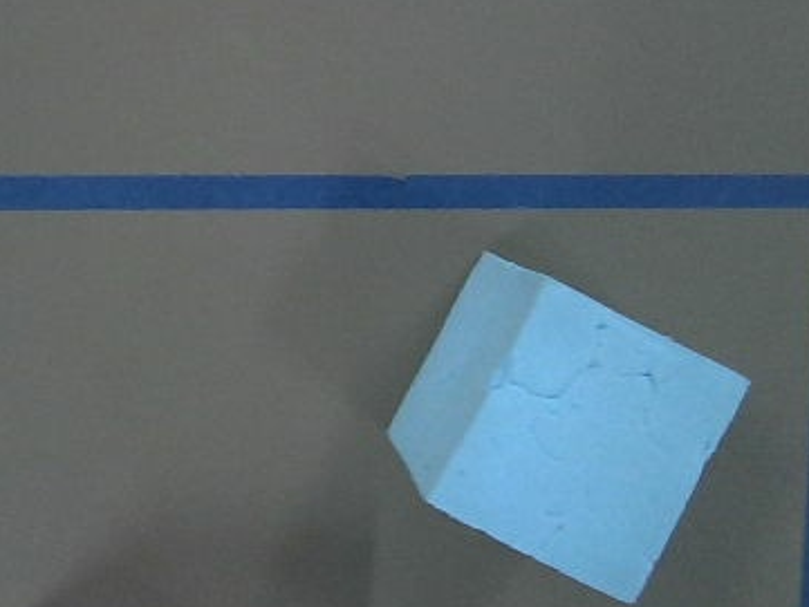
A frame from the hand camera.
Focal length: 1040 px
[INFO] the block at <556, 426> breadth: 0.08m.
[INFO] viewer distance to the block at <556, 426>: 0.25m.
